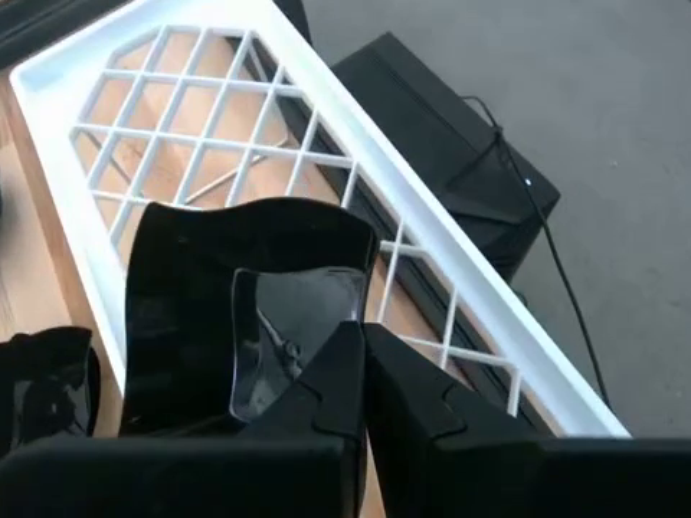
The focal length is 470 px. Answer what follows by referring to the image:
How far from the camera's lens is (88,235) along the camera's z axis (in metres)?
0.197

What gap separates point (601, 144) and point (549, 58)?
0.333 metres

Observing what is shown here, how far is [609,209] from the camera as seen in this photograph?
124.1 cm

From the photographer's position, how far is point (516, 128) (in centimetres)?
136.5

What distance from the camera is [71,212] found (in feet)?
0.662

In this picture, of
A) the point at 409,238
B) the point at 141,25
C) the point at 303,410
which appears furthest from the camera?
the point at 141,25

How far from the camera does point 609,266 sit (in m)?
1.183

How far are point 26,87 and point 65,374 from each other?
19.1 centimetres

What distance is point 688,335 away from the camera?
1.101m

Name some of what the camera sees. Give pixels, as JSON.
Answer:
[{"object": "white lattice rack", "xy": [209, 121]}, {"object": "glossy black squarish mini plate", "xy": [242, 320]}]

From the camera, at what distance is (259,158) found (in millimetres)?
384

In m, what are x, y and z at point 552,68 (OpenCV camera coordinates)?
(0.613, -0.569, 1.432)

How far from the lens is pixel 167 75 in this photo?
235 mm

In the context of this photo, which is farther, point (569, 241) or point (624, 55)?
point (624, 55)

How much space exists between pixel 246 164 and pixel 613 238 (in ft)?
4.033

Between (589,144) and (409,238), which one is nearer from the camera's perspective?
(409,238)

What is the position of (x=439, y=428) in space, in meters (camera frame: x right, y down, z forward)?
(0.012, 0.022, 0.062)

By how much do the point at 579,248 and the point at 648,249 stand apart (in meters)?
0.158
